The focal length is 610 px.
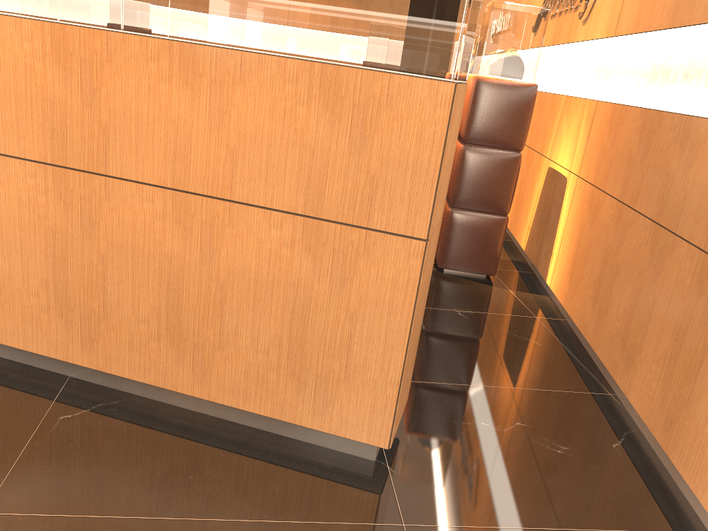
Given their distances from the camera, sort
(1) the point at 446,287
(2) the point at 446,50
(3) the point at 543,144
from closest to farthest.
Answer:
(2) the point at 446,50, (1) the point at 446,287, (3) the point at 543,144

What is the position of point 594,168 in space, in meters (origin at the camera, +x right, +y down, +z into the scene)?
(1.55, -0.63, 3.96)

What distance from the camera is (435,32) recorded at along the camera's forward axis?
73.9 inches

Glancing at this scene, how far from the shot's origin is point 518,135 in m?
4.46

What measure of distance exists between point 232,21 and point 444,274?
312 cm

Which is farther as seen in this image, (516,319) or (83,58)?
(516,319)

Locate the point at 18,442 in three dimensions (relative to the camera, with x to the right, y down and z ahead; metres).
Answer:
(-1.21, 0.64, 2.22)

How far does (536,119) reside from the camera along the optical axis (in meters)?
5.71

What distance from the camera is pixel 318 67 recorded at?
6.53 feet

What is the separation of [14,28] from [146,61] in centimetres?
54

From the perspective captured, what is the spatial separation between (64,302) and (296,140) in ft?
4.01

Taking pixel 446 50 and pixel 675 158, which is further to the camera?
pixel 675 158

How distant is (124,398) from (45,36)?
56.6 inches

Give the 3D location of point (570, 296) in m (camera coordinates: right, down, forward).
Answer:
(1.42, 0.21, 4.03)

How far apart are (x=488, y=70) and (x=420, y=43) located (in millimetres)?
2679

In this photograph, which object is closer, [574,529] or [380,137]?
[380,137]

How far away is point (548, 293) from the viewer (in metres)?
4.70

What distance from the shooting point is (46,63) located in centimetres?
223

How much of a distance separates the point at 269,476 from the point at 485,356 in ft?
5.38

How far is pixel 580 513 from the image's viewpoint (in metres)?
2.28

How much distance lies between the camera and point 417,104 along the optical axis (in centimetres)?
194

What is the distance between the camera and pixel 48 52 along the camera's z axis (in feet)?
7.27

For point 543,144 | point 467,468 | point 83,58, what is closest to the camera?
point 83,58
